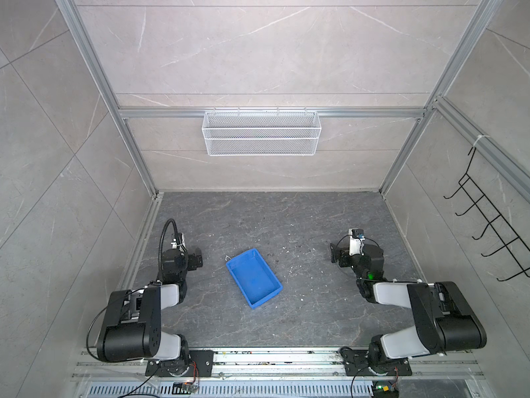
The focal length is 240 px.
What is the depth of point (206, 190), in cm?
125.9
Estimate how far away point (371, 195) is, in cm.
123.7
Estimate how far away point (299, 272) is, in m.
0.952
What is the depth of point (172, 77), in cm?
85.1
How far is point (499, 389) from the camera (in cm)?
68.5
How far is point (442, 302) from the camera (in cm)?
51.2
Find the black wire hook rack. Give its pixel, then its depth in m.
(512, 242), 0.638 m
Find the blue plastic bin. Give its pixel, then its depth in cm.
(250, 271), 94.1 cm
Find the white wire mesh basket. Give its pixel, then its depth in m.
(238, 131), 0.928 m
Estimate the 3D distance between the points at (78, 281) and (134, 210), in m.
0.426
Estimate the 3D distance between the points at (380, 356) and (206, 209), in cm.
87.2
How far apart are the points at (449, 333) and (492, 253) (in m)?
0.414
